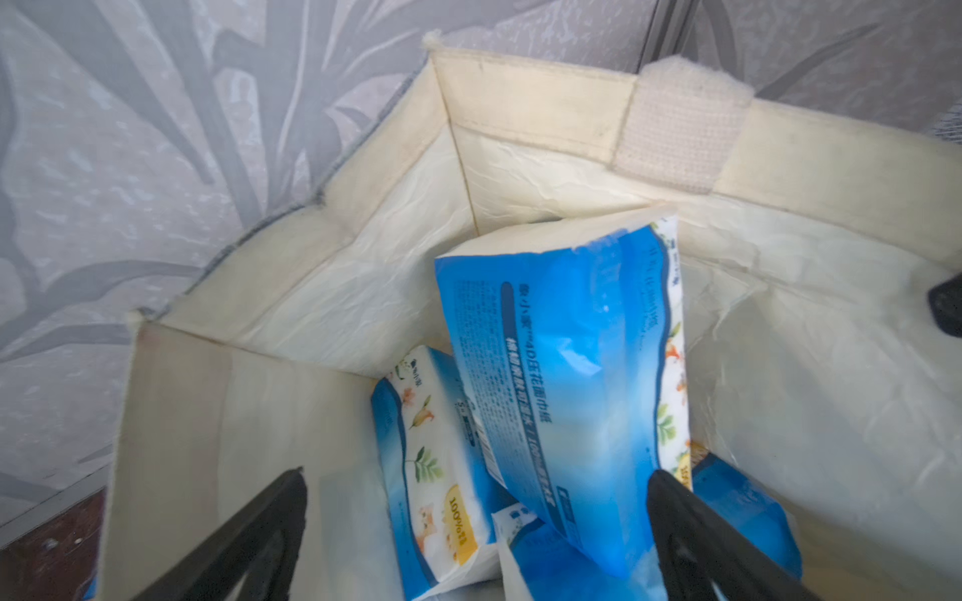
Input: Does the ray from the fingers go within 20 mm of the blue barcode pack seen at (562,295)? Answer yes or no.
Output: No
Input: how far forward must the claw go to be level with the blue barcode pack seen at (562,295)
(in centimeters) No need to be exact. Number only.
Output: 4
